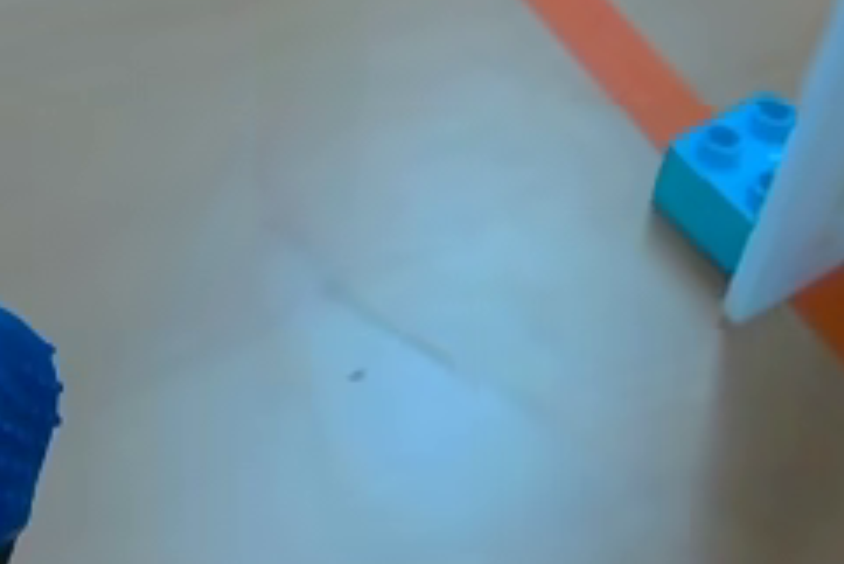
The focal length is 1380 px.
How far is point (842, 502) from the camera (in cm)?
26.9
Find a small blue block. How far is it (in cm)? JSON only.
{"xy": [726, 176], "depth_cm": 29.2}
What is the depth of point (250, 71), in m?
0.32
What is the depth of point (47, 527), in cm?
24.6
